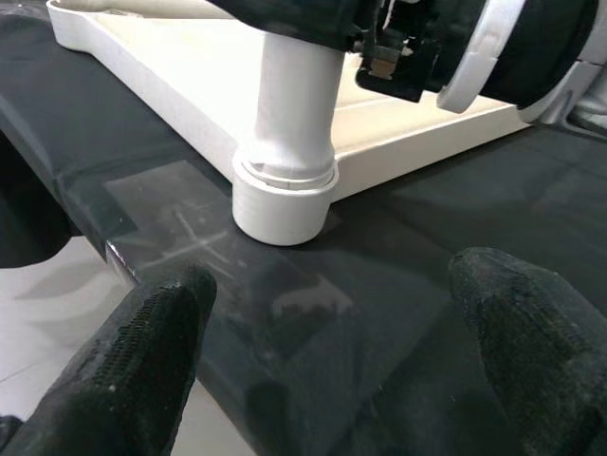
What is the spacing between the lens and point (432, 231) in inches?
9.47

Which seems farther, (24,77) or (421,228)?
(24,77)

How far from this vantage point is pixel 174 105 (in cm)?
25.4

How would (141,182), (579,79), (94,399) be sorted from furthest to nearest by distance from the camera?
(141,182) → (579,79) → (94,399)

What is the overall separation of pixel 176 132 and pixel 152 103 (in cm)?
3.1

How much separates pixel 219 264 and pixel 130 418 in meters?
0.131

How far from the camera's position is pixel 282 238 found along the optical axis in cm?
19.9

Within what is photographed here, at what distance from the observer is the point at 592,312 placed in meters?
0.067

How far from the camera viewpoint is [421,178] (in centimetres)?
29.1

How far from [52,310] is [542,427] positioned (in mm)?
1081

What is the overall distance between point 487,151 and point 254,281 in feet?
0.878

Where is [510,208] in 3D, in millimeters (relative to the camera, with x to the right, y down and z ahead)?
(147, -14, 280)

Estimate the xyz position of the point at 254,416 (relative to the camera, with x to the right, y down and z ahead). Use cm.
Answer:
(-2.1, 7.0, 14.2)

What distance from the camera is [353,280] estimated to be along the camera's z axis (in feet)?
0.642

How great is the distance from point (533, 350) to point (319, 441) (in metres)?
0.092

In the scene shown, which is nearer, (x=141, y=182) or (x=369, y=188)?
(x=141, y=182)

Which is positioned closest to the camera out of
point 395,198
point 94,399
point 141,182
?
point 94,399

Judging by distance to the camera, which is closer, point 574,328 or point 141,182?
point 574,328

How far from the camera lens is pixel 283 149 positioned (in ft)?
0.568

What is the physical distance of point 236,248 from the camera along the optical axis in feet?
0.653

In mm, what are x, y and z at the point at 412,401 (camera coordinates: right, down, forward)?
(40, 68, 150)

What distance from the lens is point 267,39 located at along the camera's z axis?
14.7 cm

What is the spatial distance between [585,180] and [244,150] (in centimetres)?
31.8
